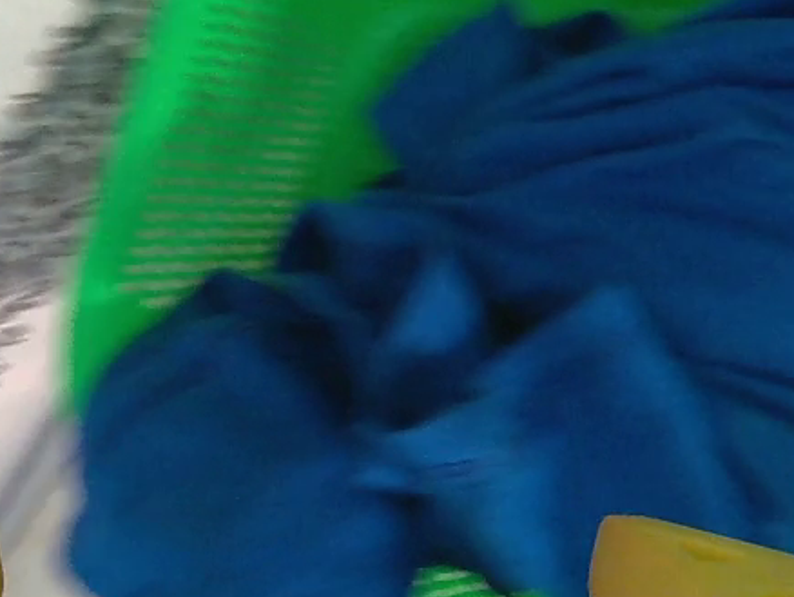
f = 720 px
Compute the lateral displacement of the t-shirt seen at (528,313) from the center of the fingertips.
The lateral offset of the t-shirt seen at (528,313) from the gripper fingertips is 0.061 meters to the right.

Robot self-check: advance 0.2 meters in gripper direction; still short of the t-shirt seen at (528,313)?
No.

